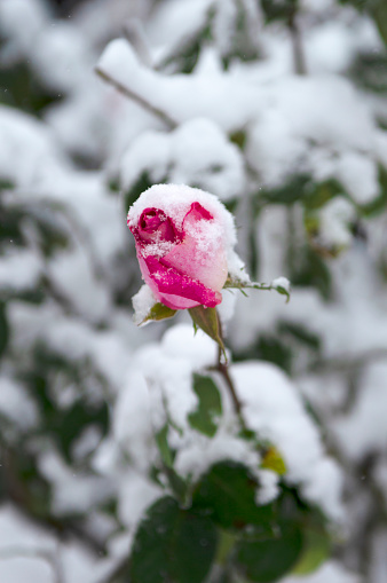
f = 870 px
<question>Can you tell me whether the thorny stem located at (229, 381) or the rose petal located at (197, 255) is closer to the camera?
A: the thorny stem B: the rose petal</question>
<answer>B</answer>
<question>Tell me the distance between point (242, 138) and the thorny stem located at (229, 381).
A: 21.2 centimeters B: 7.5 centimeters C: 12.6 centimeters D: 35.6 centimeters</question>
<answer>A</answer>
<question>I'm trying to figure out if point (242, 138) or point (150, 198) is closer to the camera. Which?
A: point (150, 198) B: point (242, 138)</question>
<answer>A</answer>
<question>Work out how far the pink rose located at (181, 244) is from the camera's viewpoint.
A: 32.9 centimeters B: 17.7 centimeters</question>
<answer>A</answer>
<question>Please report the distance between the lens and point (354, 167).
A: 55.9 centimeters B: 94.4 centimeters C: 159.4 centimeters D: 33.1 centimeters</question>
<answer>A</answer>
